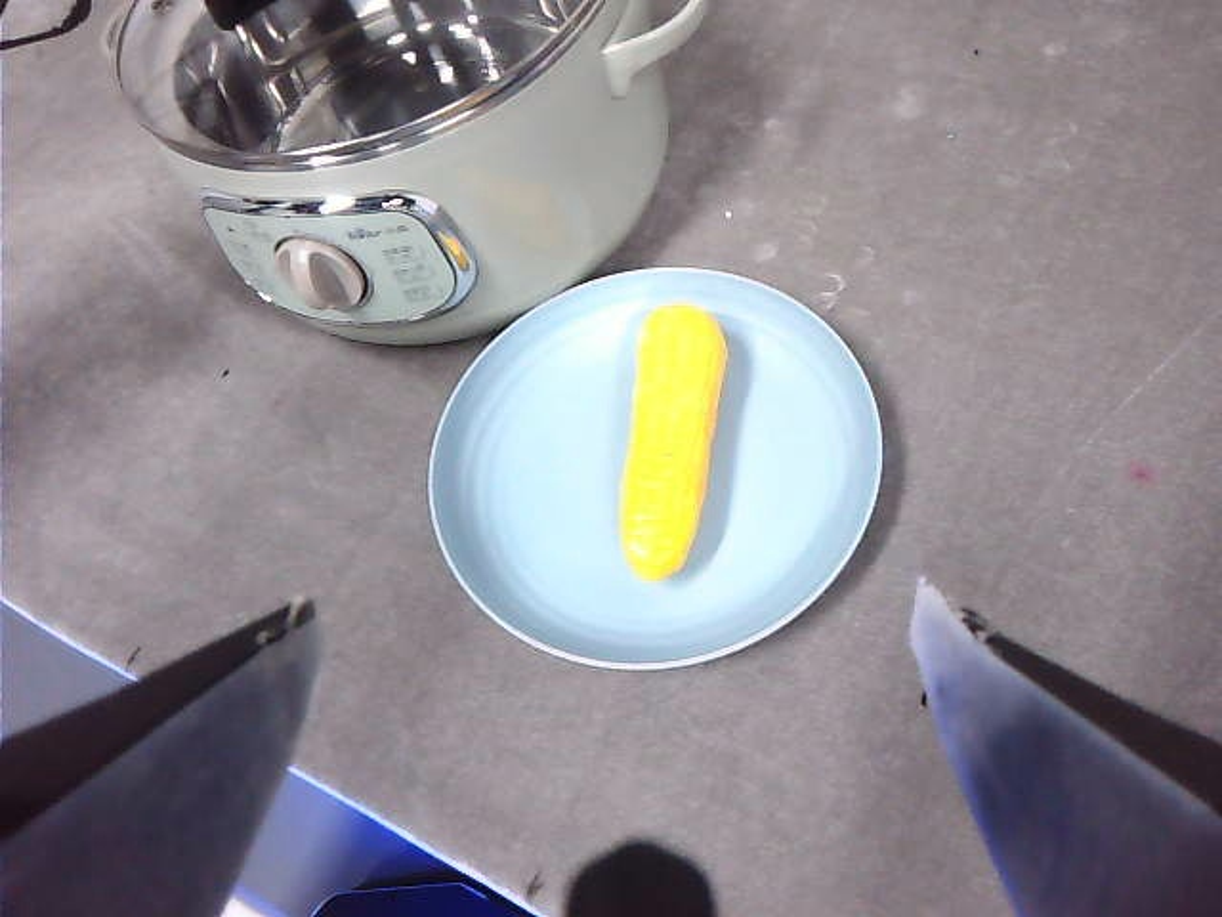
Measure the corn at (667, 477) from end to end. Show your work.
Actual size ≈ 12.9 cm
Edge pixels: (654, 582), (689, 303)
Size in pixels = √((689 - 654)² + (582 - 303)²) = 281 px
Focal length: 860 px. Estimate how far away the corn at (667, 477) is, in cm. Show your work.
Distance = focal length × actual size / size in pixels = 860 × 12.9 / 281 = 39.5 cm
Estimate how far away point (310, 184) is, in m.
0.351
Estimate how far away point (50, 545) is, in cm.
44.0
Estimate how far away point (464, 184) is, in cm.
36.0
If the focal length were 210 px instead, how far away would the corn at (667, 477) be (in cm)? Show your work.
Distance = focal length × actual size / size in pixels = 210 × 12.9 / 281 = 9.6 cm
